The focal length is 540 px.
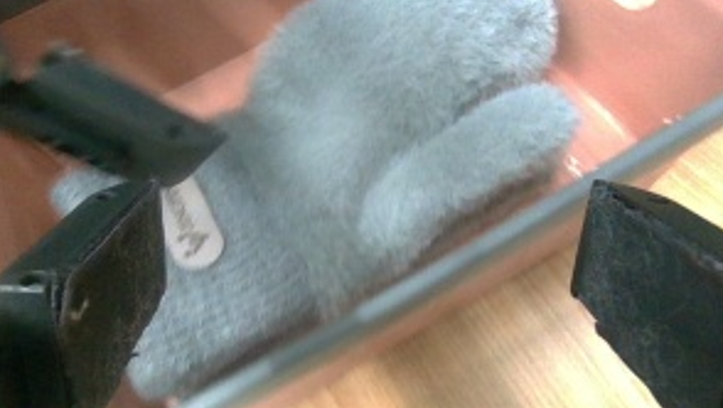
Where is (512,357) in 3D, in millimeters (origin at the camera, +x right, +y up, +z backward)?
(56, -58, -208)

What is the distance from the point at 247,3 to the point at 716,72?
0.200m

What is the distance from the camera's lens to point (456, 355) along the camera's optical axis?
21.0 cm

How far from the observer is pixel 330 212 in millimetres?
172

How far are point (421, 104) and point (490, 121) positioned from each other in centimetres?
2.4

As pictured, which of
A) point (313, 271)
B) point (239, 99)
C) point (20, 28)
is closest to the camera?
point (313, 271)

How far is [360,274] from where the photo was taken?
0.570 ft

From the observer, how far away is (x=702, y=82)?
193mm

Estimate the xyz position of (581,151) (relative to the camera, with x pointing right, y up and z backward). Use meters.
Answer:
(0.095, 0.023, -0.240)

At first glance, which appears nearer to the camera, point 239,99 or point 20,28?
point 20,28

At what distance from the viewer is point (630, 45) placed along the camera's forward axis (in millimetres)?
217

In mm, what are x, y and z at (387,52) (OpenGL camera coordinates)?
(9, 52, -184)

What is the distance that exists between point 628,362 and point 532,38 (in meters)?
0.158

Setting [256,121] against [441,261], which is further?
[256,121]

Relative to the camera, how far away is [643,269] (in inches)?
3.23

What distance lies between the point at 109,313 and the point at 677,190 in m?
0.231

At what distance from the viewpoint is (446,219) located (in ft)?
0.583

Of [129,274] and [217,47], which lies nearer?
[129,274]

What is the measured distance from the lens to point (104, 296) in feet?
0.232

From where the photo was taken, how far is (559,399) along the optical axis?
20.0cm

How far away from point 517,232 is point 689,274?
6.4cm

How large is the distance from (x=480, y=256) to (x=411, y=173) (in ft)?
0.173

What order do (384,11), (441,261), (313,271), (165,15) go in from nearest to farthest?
(441,261) → (313,271) → (384,11) → (165,15)
